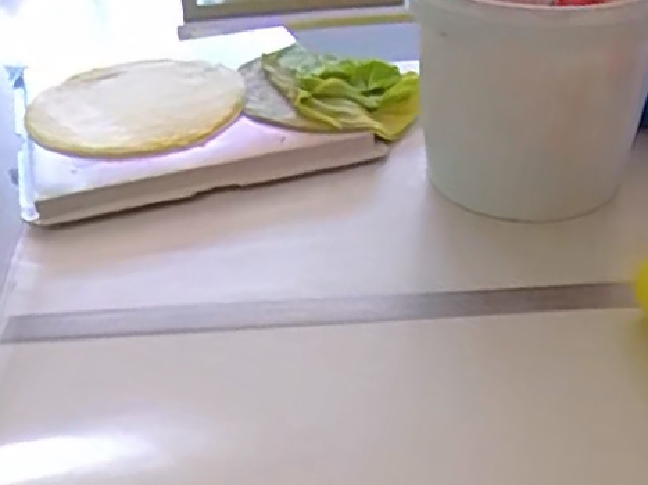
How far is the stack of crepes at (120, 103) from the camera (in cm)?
84.0
